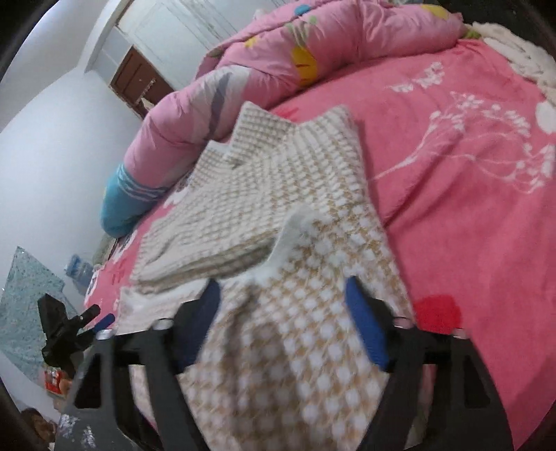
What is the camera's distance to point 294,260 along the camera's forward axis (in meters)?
0.15

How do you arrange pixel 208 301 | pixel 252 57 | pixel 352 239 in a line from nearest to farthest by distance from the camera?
pixel 208 301 < pixel 352 239 < pixel 252 57

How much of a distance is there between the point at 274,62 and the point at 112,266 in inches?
37.11

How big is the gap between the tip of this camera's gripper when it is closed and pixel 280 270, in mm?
28

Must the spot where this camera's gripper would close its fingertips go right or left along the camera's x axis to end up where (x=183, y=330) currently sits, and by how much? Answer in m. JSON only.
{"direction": "left", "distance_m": 0.040}

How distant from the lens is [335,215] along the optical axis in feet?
0.49

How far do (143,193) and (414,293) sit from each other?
31.56 inches

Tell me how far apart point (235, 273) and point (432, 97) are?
1.050ft

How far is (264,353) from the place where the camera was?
11.9 centimetres

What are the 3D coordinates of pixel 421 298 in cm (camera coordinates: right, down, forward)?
(8.3, 4.3, 10.5)

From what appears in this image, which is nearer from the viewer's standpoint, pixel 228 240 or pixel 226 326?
pixel 226 326

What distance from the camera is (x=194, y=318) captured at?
7.9 centimetres

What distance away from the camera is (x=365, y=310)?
0.277ft

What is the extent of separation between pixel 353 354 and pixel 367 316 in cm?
2.9

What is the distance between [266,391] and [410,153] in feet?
0.75

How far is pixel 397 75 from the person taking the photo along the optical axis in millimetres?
287

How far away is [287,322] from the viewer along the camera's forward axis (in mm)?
127

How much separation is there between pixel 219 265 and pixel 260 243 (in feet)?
0.17

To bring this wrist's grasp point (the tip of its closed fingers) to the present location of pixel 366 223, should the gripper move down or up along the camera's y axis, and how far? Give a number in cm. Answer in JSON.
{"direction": "up", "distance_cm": 4.0}

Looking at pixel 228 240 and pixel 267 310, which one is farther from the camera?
pixel 228 240

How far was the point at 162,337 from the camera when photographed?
2.38 inches

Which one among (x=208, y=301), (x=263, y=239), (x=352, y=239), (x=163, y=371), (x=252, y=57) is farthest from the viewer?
(x=252, y=57)

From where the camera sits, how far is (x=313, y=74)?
0.52m

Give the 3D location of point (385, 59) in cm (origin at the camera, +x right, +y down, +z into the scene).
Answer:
(27.4, -45.8, 39.3)

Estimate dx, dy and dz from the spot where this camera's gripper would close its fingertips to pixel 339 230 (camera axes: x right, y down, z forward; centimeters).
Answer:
(3.7, -3.4, 1.4)

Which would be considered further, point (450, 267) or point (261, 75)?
point (261, 75)

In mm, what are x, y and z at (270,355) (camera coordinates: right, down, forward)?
(-9, 80, 117)
